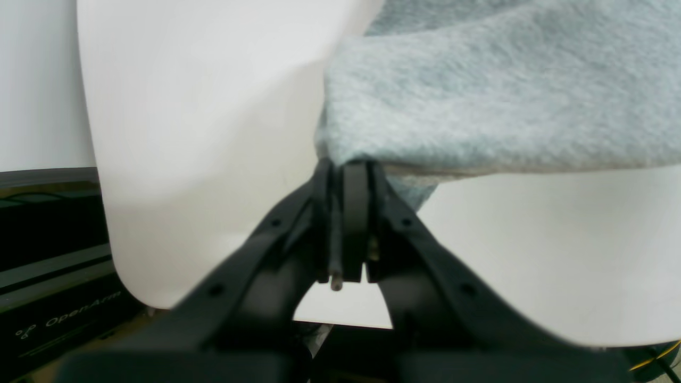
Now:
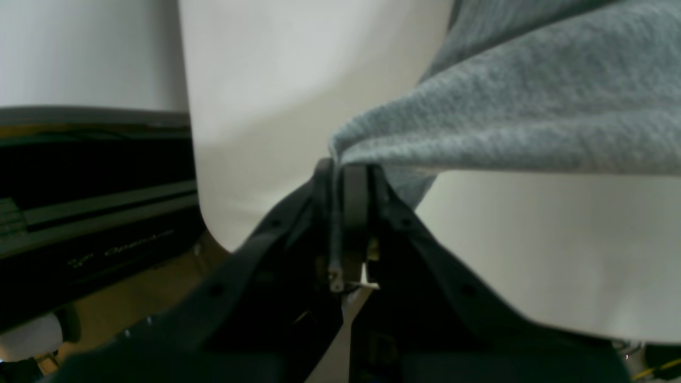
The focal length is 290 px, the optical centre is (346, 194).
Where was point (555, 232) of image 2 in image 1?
hidden
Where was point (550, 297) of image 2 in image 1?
hidden
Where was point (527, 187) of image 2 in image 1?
hidden
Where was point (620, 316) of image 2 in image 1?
hidden
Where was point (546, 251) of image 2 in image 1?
hidden
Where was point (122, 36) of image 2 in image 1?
[42, 101]
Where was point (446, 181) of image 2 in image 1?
hidden
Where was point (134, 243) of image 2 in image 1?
[75, 312]
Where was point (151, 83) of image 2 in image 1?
[75, 143]
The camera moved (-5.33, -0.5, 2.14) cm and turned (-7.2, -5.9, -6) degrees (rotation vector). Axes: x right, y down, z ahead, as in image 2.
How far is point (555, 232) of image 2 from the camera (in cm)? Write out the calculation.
In image 1: hidden, so can't triangulate
Depth by eye ~ 16.3 cm
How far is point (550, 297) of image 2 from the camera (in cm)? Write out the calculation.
In image 1: hidden, so can't triangulate
Depth by eye ~ 17.0 cm
